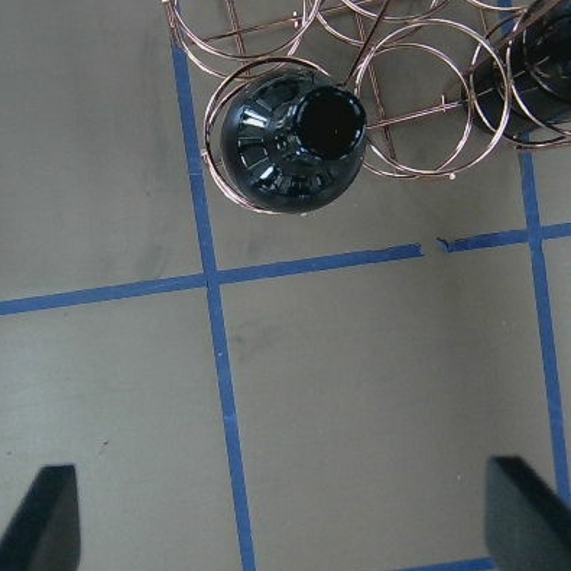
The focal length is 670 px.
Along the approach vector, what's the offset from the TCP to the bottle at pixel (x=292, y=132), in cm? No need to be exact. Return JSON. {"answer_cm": 8}
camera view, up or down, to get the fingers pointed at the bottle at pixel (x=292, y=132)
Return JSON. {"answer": "up"}
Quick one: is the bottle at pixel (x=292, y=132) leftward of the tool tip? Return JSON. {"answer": false}
